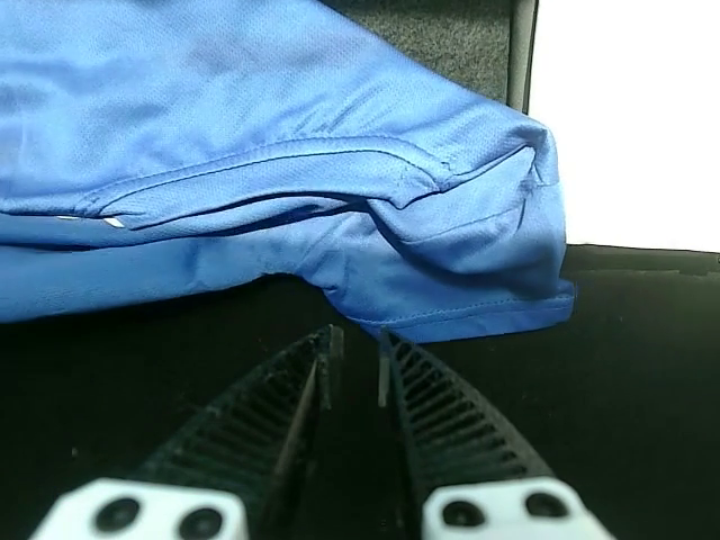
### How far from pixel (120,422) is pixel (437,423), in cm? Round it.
23cm

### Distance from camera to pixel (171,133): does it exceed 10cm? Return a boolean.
True

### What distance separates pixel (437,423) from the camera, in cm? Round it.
10cm

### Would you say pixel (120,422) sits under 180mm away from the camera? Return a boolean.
False

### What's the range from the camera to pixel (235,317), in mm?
255mm

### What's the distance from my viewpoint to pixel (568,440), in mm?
266mm

